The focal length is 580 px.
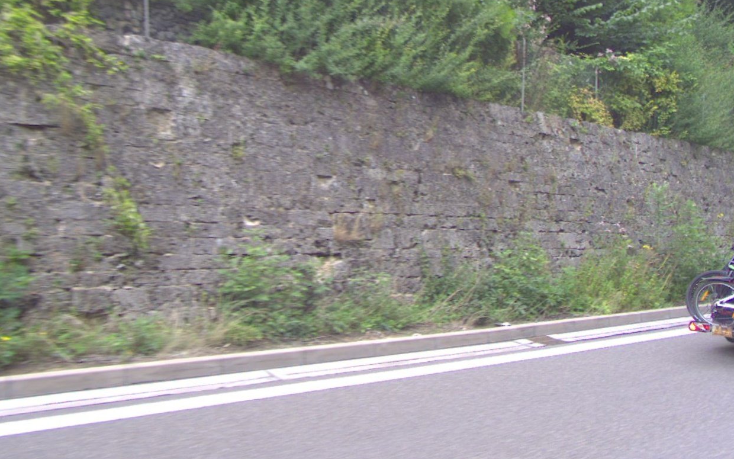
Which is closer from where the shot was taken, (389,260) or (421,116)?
(389,260)

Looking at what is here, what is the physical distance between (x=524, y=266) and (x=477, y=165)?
200 centimetres

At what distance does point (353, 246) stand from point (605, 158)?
24.7ft

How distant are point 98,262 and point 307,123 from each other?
3664mm

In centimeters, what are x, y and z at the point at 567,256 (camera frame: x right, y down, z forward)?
(375, 48, 1146)

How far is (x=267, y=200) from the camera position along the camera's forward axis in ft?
25.9

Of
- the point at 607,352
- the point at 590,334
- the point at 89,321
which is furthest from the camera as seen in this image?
the point at 590,334

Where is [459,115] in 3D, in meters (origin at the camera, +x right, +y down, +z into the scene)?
(1.64, -1.98, 10.78)

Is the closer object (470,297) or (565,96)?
(470,297)

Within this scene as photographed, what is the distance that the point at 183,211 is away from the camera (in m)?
7.11

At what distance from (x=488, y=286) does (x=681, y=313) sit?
10.1ft

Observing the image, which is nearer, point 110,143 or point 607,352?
point 110,143

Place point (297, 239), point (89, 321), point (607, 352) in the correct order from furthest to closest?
point (297, 239)
point (607, 352)
point (89, 321)

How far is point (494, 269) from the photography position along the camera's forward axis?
32.7 feet

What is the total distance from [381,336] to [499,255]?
380 centimetres

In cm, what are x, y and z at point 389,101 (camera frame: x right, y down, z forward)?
(34, -204, 978)

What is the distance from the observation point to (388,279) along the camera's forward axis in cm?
874

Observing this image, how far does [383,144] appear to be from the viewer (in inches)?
373

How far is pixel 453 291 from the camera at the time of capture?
29.9 ft

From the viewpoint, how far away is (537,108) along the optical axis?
1235cm

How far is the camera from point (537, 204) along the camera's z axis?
11.6 m

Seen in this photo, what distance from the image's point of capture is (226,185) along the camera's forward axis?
7591mm

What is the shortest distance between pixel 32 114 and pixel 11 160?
0.60 metres
